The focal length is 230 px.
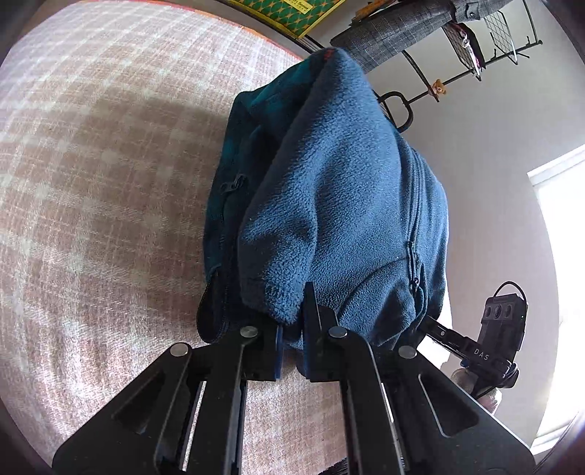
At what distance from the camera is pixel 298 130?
0.316ft

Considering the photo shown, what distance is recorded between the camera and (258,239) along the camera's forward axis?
0.093 m

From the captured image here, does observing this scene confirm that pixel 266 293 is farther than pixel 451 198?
No

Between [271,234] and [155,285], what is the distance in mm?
89

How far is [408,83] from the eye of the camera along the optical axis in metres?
1.163

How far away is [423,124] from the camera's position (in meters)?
1.258

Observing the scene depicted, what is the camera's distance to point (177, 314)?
12.4cm

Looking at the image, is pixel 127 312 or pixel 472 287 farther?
pixel 472 287

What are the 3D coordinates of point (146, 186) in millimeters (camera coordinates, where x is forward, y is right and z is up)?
(134, -103, 33)

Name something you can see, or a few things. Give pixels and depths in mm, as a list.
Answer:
- checked bed [109,182]: 116 mm

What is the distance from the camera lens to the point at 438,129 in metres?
1.161

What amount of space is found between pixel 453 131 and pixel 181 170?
1576mm

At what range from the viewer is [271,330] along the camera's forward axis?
0.078 metres

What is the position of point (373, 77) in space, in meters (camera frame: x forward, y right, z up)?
(1.167, 0.543, 1.031)

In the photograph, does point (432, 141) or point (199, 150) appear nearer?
point (199, 150)

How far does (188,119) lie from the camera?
170 millimetres

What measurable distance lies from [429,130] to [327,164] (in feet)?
5.219

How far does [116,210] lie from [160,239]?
0.038 m
